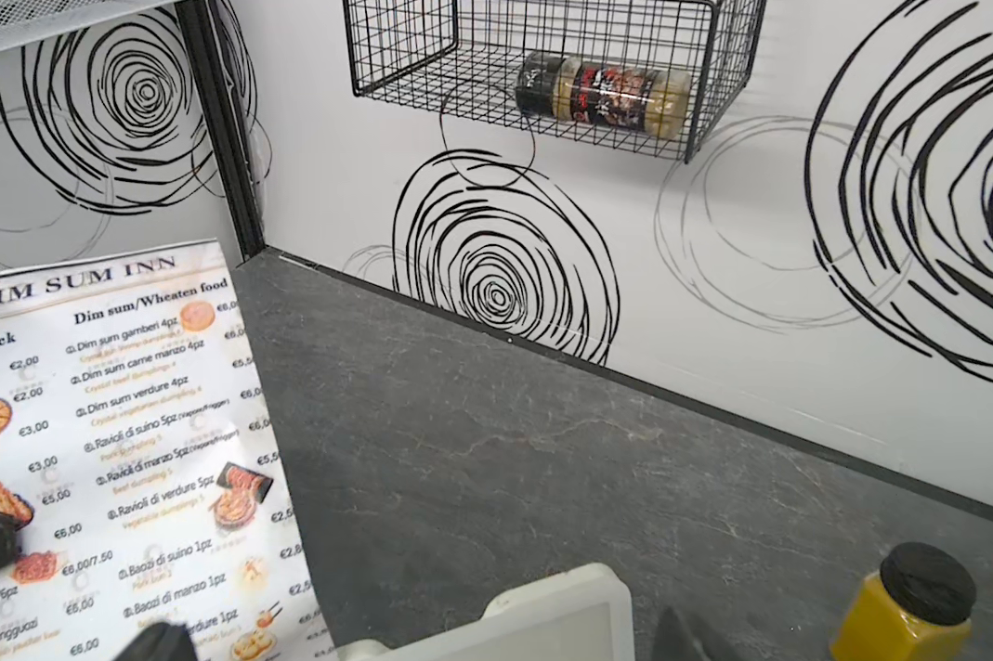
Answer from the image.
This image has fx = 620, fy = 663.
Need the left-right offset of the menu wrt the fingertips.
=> Left 13.8 centimetres
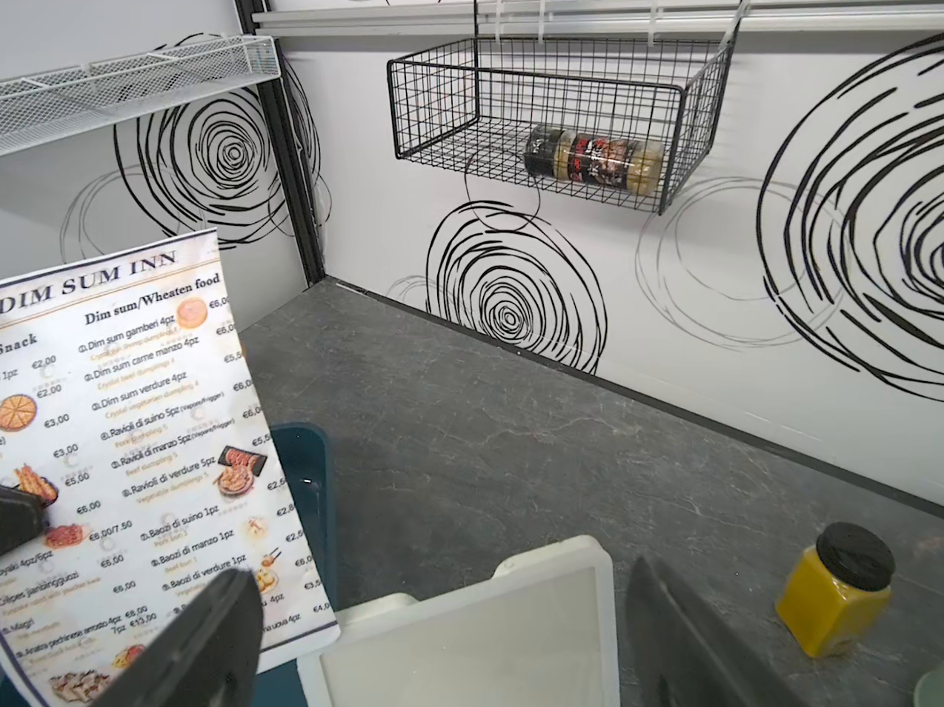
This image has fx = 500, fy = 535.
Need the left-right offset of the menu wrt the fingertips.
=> Left 16.0 centimetres
